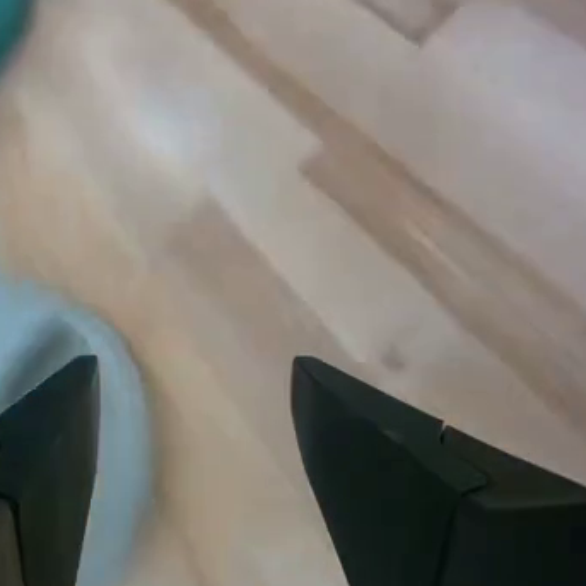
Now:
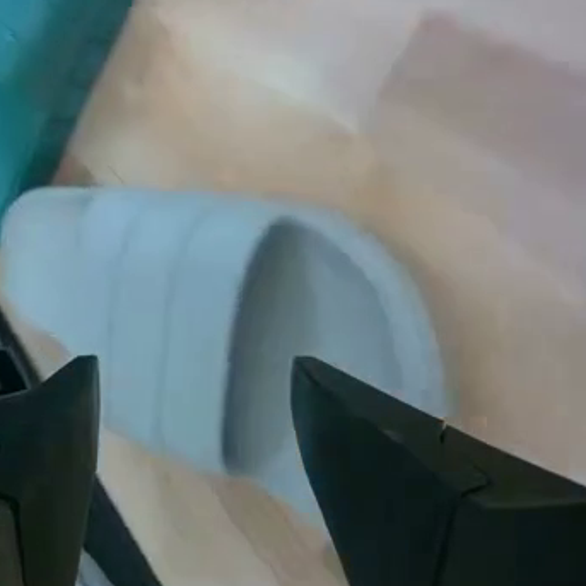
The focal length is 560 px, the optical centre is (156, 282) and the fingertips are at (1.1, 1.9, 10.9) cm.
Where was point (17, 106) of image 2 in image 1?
out of view
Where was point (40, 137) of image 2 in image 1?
out of view
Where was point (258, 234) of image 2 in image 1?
[36, 329]
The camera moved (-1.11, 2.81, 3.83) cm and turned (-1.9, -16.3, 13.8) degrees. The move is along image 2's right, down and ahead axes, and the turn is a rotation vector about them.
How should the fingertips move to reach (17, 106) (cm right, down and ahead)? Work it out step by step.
In image 1: out of view, so can't triangulate
Estimated depth ≈ 33.0 cm
Right of the camera = (x - centre x) · depth / focal length = (17 - 156) · 33.0 / 560 = -8.2 cm
Down from the camera = (y - centre y) · depth / focal length = (106 - 282) · 33.0 / 560 = -10.4 cm
Offset = (right, down, depth) - fingertips = (-8.2, -10.4, 33.0) - (1.1, 1.9, 10.9) = (-9.3, -12.3, 22.1) cm
Would closing now pinch that exact spot? no
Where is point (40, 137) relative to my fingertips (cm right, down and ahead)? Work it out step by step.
In image 1: out of view, so can't triangulate
Estimated depth ≈ 32.4 cm
Right of the camera = (x - centre x) · depth / focal length = (40 - 156) · 32.4 / 560 = -6.7 cm
Down from the camera = (y - centre y) · depth / focal length = (137 - 282) · 32.4 / 560 = -8.4 cm
Offset = (right, down, depth) - fingertips = (-6.7, -8.4, 32.4) - (1.1, 1.9, 10.9) = (-7.8, -10.3, 21.5) cm
Would closing now pinch that exact spot? no
